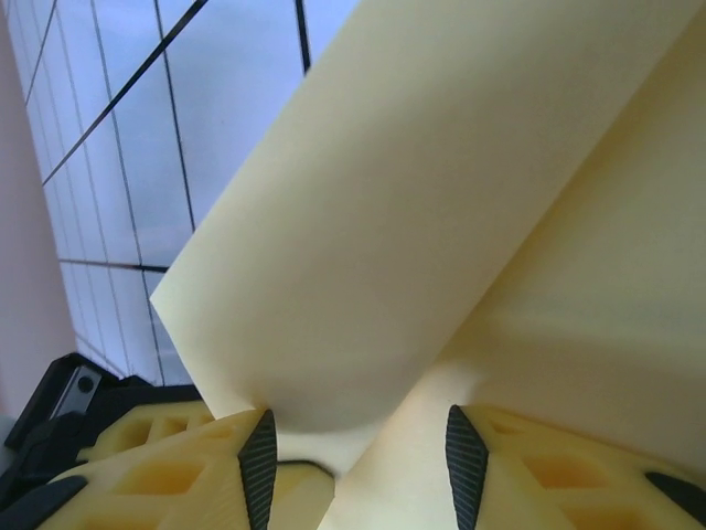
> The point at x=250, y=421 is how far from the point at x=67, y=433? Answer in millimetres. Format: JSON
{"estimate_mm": 81}
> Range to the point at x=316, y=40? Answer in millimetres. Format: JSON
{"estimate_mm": 111}
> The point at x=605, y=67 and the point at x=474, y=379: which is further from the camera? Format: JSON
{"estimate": "point at x=474, y=379"}
